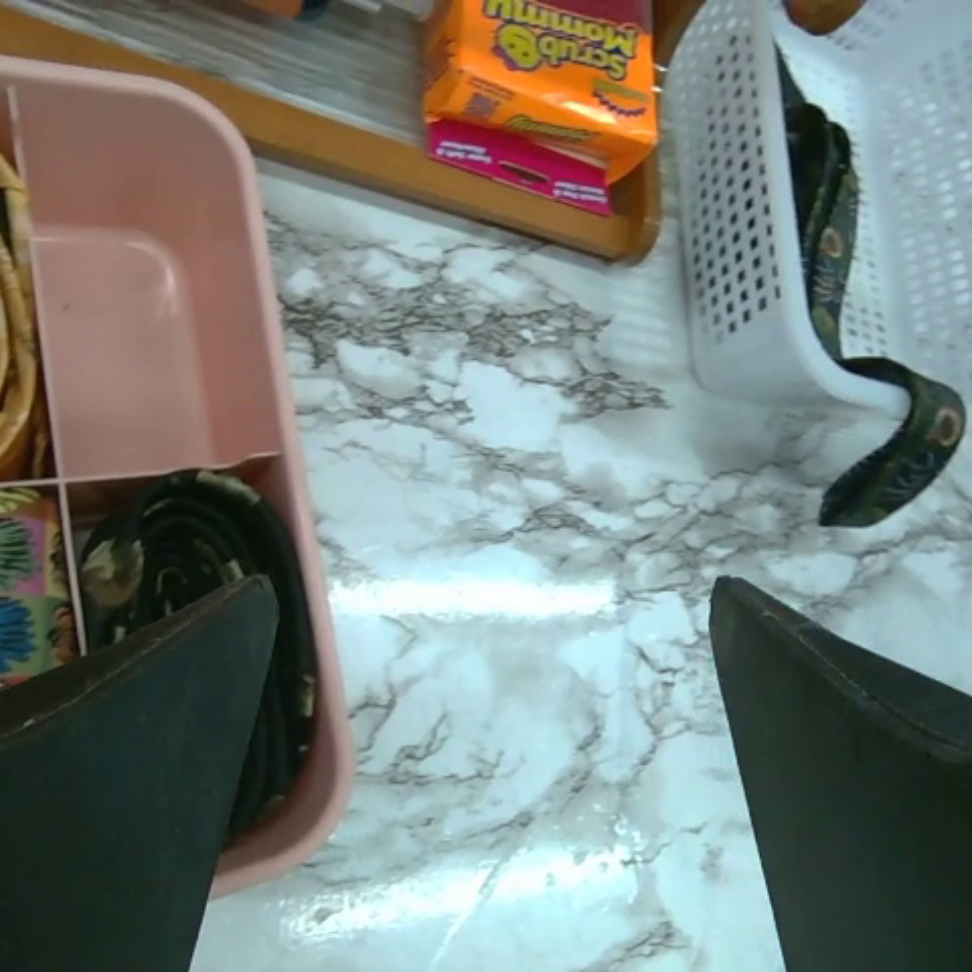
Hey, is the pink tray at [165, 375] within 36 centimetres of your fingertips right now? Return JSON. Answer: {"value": true}
